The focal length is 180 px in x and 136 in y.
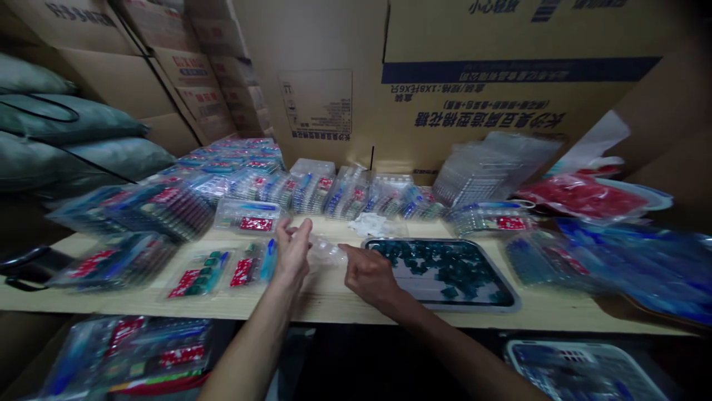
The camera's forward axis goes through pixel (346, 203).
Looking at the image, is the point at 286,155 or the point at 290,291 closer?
the point at 290,291

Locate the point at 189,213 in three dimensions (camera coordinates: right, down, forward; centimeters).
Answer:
(-45.1, 3.9, 50.8)

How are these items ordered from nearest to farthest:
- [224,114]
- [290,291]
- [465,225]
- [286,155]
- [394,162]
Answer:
[290,291]
[465,225]
[394,162]
[286,155]
[224,114]

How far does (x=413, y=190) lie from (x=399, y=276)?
1.108 ft

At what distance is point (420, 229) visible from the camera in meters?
0.54

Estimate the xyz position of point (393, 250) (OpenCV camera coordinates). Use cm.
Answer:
(12.3, 16.5, 46.2)

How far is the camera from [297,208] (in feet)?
1.92

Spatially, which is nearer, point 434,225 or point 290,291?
point 290,291

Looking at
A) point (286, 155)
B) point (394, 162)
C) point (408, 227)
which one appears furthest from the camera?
point (286, 155)

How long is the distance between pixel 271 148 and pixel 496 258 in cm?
105.1

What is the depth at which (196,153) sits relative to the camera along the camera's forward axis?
0.88 m

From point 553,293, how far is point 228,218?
75.2cm

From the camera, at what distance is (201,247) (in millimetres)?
508

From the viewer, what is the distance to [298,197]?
540 millimetres

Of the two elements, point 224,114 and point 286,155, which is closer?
point 286,155

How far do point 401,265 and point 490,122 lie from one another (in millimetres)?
628

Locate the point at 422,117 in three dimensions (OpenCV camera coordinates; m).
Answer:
(0.239, -0.356, 0.555)

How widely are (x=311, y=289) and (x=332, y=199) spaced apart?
11.54 inches

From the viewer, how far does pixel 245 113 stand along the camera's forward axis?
1830mm

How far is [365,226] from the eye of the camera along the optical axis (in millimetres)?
507

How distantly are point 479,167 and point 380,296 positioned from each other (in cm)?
46.7

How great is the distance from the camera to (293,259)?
278mm

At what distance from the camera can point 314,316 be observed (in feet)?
1.13
